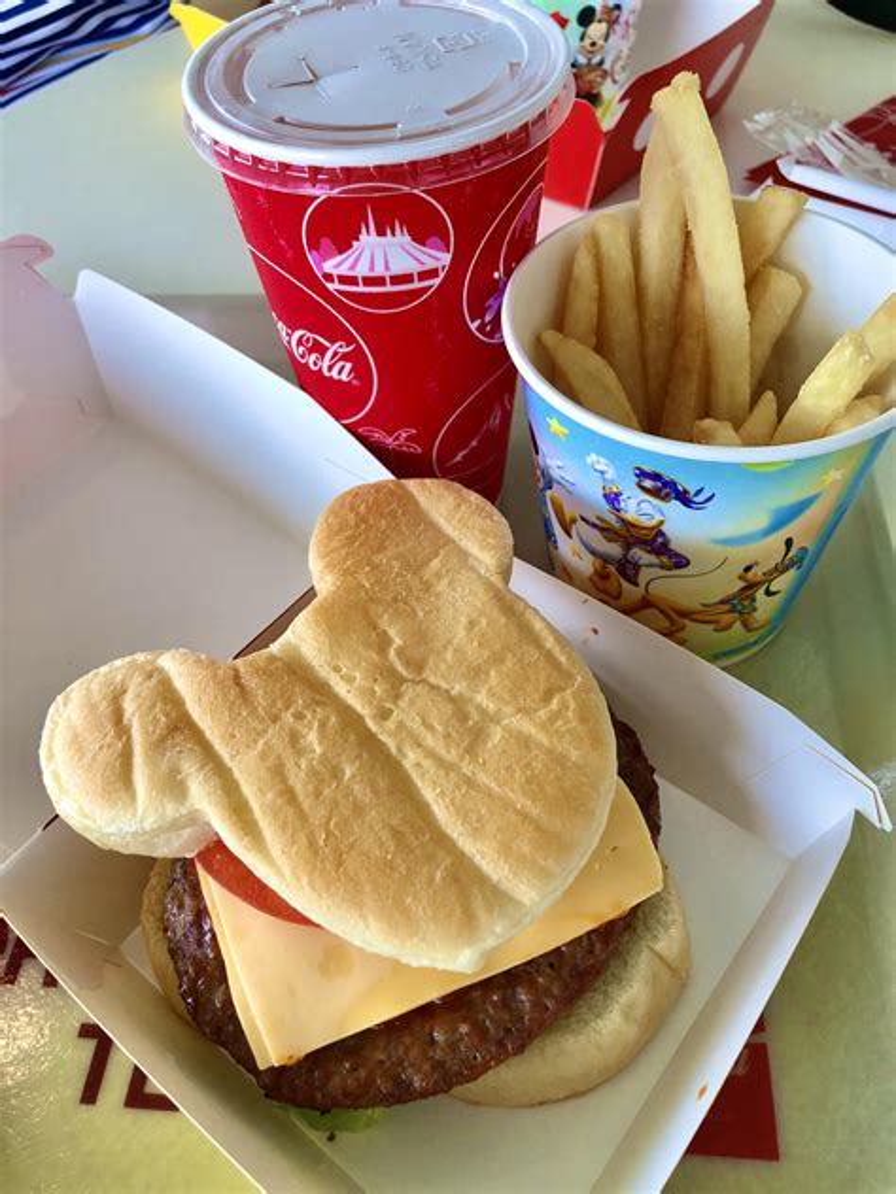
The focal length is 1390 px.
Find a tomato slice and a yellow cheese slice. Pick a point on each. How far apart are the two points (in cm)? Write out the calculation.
Tomato slice: at (246, 883), depth ≈ 26.9 cm
Yellow cheese slice: at (377, 989), depth ≈ 26.8 cm
Difference across the image ≈ 3.2 cm
Depth difference = 26.9 - 26.8 = 0.1 cm
Total distance = sqrt(difference across the image^2 + depth difference^2) = sqrt(3.2^2 + 0.1^2) = 3.2 cm
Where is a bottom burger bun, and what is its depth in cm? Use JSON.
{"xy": [573, 1034], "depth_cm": 27.9}
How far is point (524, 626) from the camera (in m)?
0.28
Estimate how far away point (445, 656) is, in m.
0.28
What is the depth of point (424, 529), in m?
0.30
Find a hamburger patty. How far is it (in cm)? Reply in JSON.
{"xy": [414, 1032], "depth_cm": 27.0}
